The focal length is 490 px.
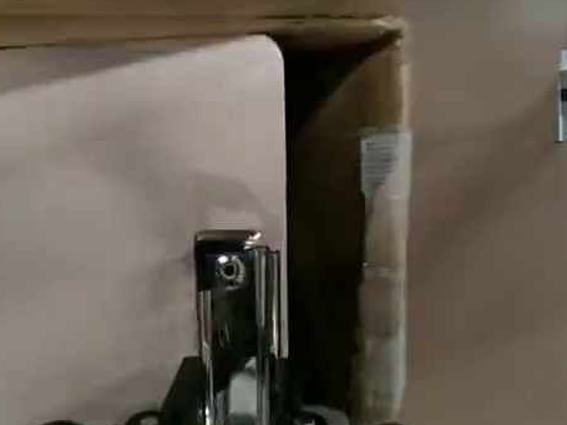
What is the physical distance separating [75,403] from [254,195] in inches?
3.89

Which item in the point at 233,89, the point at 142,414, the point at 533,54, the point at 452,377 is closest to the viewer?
the point at 142,414

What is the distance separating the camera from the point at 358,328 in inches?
7.23

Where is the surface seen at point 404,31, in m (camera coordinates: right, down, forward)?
(0.041, -0.061, 0.166)

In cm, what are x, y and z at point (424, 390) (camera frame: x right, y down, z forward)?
(13.3, 16.9, 45.5)

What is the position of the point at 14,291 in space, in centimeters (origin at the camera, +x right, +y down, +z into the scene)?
(-9.5, 2.8, 16.5)

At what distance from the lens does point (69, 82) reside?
0.16 metres

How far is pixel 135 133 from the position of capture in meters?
0.16

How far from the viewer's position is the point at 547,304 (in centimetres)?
47.4

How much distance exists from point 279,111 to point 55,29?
0.237ft

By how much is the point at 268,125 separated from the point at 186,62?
0.03m

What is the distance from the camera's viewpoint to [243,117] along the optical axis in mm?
166

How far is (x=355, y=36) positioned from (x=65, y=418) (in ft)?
0.55

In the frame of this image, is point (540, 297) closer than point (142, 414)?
No

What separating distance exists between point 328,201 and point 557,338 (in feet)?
1.34

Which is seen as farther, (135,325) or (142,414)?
(135,325)

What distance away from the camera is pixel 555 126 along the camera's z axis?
0.42 metres

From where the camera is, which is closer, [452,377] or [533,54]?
[533,54]

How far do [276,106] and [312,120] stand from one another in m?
0.04

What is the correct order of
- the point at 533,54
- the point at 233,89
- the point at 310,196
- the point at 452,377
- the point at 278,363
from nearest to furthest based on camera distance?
1. the point at 278,363
2. the point at 233,89
3. the point at 310,196
4. the point at 533,54
5. the point at 452,377

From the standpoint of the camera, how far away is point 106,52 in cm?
15.4

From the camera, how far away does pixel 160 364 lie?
0.575 ft

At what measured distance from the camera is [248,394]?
144 millimetres
